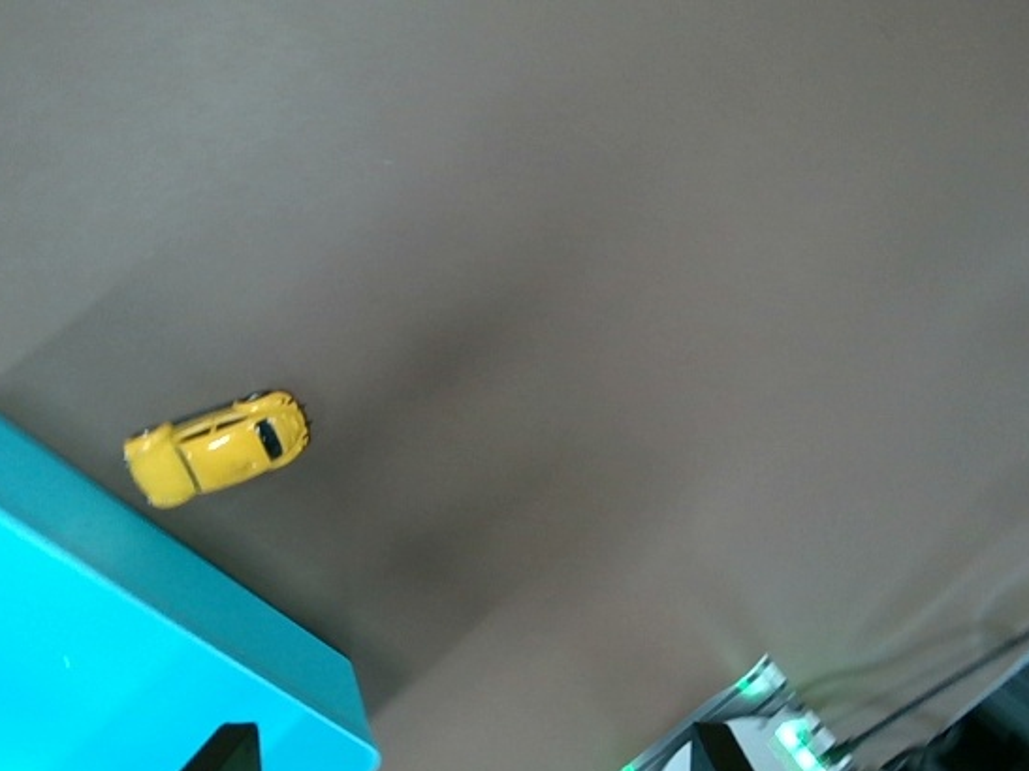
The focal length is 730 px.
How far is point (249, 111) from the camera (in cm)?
40.0
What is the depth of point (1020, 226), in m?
0.574
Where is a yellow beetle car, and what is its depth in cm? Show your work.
Location: (213, 450)
Endpoints: (133, 477), (305, 415)
Span in pixels = sqrt((305 - 133)**2 + (477 - 415)**2) = 183 px
Physical span ~ 10.6 cm
Distance from the camera = focal length * physical span / span in pixels = 730 * 10.6 / 183 = 42.3 cm
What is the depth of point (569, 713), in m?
0.625
